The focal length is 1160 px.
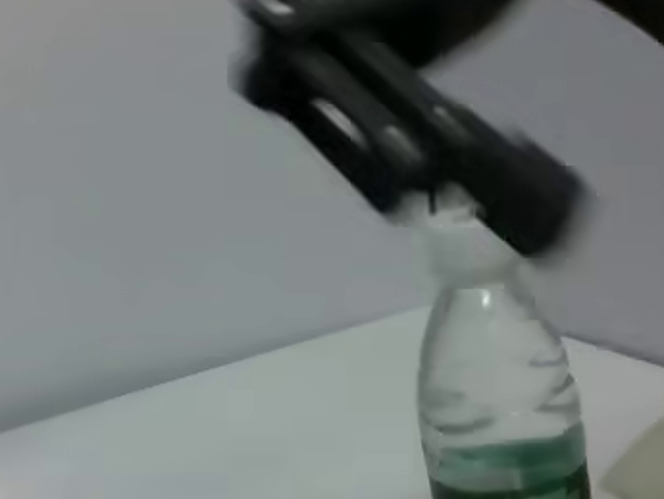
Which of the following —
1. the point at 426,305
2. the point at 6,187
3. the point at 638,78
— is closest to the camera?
the point at 638,78

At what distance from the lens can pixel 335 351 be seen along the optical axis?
2.924 feet

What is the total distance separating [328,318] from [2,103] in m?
0.305

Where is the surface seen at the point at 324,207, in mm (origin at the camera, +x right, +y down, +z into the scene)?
(-6, -33, 925)

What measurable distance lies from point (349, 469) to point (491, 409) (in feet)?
0.862

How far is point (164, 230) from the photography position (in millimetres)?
879

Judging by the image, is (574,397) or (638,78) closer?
(574,397)

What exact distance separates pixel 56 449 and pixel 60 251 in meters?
0.154

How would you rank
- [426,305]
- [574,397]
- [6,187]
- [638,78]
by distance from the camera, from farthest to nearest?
[426,305], [6,187], [638,78], [574,397]

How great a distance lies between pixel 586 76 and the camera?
74.7cm

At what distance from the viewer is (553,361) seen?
42.5cm

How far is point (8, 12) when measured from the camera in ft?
2.668

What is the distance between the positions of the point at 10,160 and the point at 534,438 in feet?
1.721

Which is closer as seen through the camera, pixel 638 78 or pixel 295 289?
pixel 638 78

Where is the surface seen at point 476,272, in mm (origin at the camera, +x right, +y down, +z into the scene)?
(51, 8, 419)

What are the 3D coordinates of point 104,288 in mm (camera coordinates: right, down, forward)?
(-171, 29, 868)

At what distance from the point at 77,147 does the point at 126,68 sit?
0.067m

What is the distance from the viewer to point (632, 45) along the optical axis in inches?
27.59

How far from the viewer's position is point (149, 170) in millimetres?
867

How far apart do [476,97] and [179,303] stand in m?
0.269

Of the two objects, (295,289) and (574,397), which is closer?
(574,397)

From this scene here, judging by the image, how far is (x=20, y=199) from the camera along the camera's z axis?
0.835 metres

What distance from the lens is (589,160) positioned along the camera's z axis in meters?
0.766
